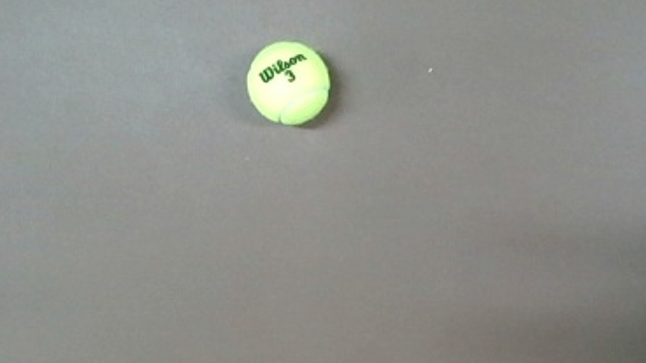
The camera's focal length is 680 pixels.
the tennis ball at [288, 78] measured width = 6.6 cm
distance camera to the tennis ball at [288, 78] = 55.5 cm
